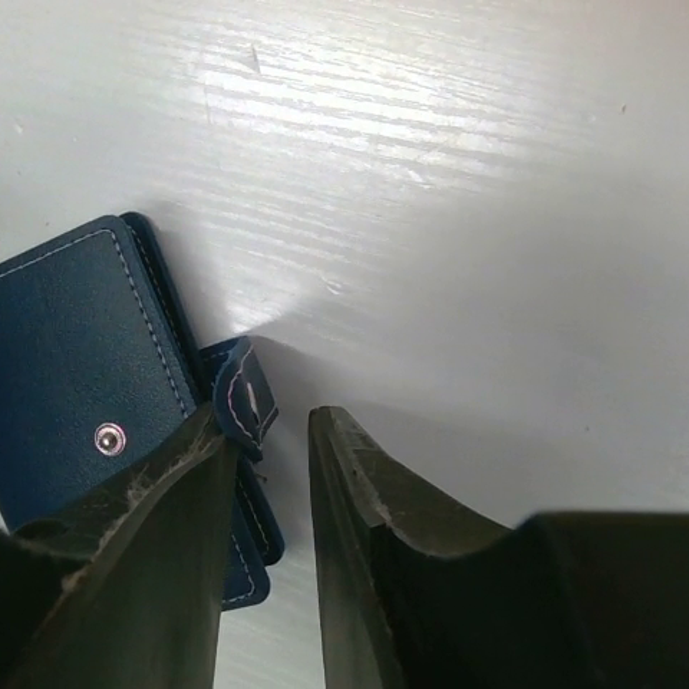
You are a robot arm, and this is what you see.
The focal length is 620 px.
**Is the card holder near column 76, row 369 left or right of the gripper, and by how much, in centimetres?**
left 5 centimetres

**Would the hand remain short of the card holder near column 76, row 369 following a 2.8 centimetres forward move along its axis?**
no

